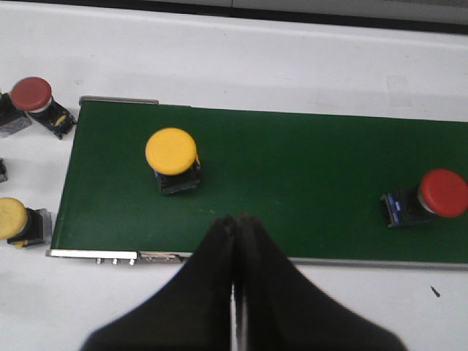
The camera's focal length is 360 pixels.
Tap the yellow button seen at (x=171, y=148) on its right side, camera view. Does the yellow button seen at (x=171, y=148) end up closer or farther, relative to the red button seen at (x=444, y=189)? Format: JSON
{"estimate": "farther"}
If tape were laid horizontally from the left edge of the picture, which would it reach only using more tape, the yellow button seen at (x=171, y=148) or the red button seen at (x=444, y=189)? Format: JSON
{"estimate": "the red button"}
